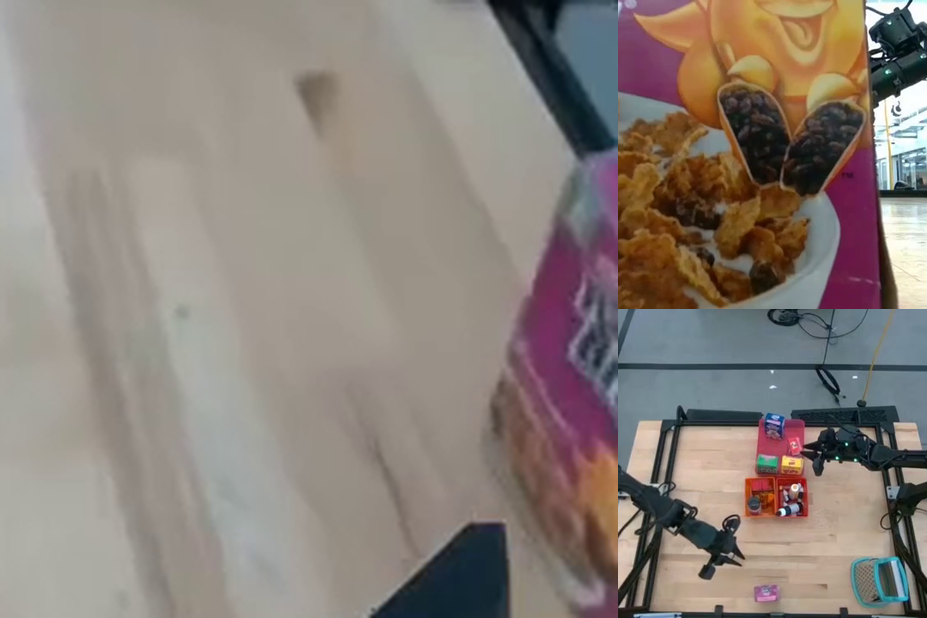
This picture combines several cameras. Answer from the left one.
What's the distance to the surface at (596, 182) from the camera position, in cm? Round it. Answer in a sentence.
The camera sees the surface at (596, 182) at a depth of 21cm.
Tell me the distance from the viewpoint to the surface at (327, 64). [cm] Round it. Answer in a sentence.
From where the picture was taken, the surface at (327, 64) is about 41cm away.
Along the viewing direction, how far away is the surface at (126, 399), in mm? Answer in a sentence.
From the viewpoint of this photo, the surface at (126, 399) is 319mm away.
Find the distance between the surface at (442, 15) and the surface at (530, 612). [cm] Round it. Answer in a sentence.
A straight line from the surface at (442, 15) to the surface at (530, 612) would be 26cm long.
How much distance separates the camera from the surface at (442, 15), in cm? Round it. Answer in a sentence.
The surface at (442, 15) sits 44cm from the camera.
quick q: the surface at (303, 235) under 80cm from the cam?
Yes
